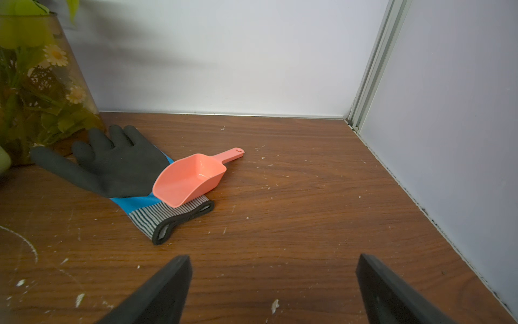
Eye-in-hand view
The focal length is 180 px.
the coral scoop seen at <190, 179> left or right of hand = left
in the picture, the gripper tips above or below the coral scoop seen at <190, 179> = below
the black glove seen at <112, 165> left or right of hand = left
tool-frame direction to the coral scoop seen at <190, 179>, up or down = down
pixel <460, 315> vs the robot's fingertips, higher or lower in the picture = lower
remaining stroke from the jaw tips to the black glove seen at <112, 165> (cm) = 17
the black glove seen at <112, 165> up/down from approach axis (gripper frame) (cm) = 3 down
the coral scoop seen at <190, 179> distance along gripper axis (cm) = 15
